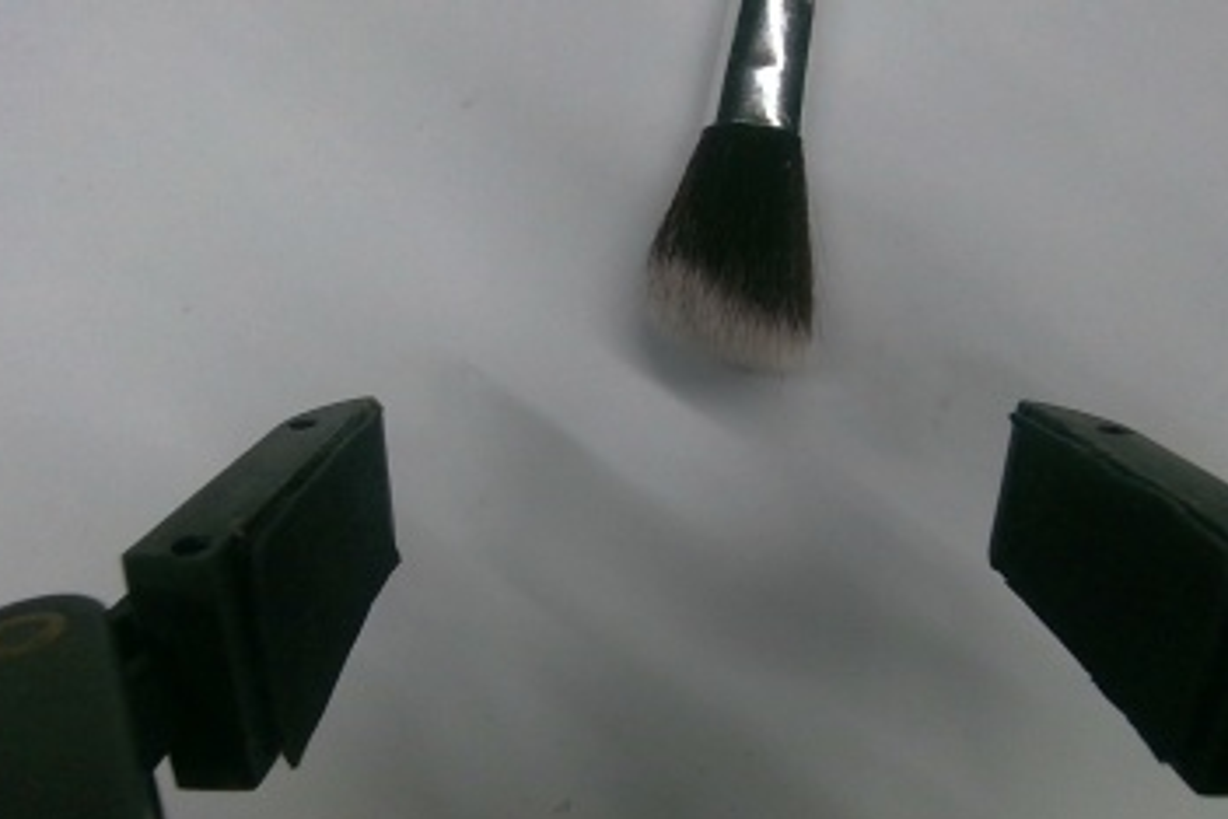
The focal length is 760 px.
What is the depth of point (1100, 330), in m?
0.126
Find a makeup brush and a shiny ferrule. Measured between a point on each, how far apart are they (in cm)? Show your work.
Makeup brush: at (729, 253), depth ~ 10.8 cm
Shiny ferrule: at (764, 64), depth ~ 11.3 cm
Difference across the image ~ 3.0 cm
Depth difference = 11.3 - 10.8 = 0.5 cm
Straight-line distance = sqrt(difference across the image**2 + depth difference**2) = sqrt(3.0**2 + 0.5**2) = 3.0 cm
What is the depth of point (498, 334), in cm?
12.3
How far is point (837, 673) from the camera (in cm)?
12.3
